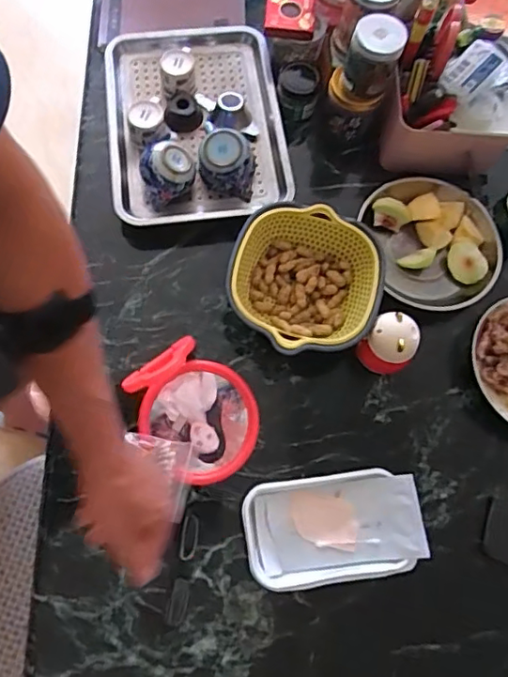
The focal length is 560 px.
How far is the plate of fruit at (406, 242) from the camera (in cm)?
83.7
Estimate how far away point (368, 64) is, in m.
0.764
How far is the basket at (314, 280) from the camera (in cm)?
77.3
